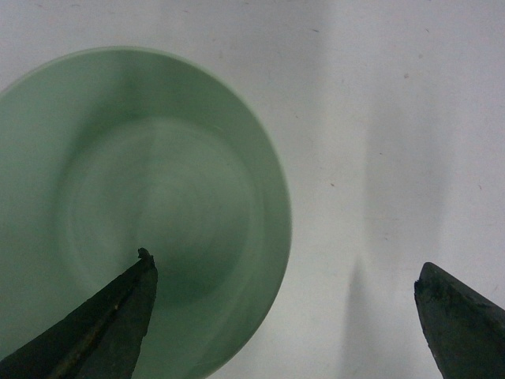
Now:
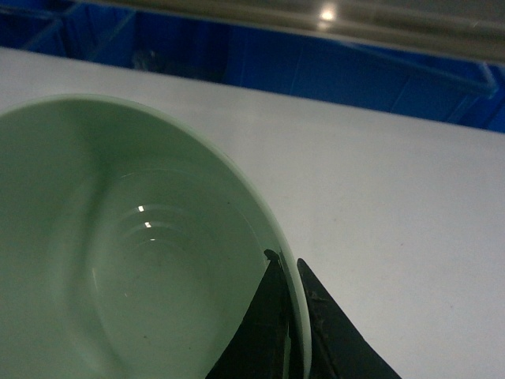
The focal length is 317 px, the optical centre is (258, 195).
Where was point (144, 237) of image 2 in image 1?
moved
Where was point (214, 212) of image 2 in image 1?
moved
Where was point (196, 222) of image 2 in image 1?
moved
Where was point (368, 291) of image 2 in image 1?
[433, 213]
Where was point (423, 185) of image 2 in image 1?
out of view
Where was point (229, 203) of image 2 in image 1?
moved
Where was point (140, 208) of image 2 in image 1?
moved
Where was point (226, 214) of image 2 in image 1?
moved
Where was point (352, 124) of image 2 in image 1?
out of view
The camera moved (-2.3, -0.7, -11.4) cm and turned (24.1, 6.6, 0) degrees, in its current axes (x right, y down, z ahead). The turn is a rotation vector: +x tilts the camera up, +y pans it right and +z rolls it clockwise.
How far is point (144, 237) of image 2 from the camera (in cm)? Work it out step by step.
In image 1: it moved, so can't triangulate
Depth by eye: about 12.0 cm
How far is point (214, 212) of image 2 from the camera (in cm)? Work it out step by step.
In image 1: it moved, so can't triangulate
Depth by eye: about 10.6 cm
